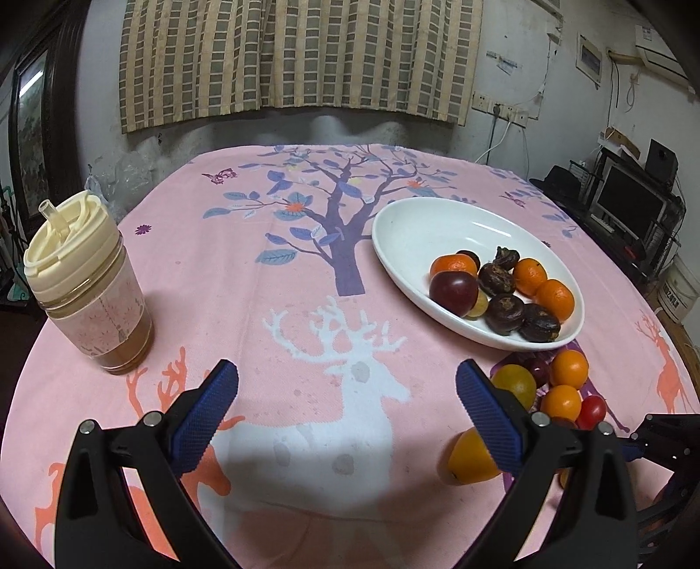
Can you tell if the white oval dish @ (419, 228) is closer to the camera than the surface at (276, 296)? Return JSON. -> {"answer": false}
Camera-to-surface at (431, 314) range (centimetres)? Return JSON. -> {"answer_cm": 19.3}
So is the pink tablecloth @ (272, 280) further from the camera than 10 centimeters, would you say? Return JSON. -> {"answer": true}
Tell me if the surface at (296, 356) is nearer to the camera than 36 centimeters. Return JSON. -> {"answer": true}
